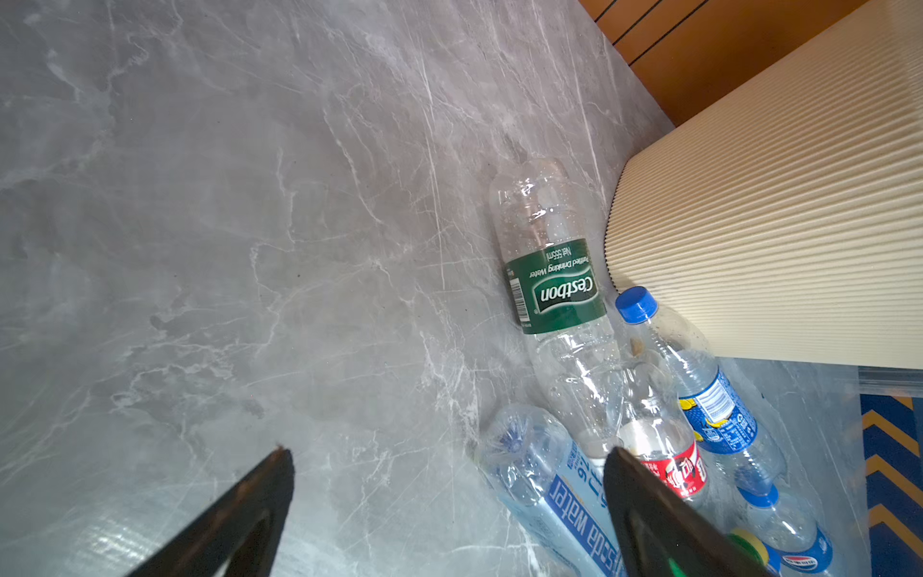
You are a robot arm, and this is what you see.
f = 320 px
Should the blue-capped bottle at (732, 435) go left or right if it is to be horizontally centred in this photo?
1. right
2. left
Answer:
2.
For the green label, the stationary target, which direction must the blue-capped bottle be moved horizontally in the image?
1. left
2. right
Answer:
1.
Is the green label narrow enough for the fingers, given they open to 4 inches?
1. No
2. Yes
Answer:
2.
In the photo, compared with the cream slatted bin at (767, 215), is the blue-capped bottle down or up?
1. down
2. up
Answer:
1.
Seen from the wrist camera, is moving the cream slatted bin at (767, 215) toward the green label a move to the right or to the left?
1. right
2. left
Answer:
2.
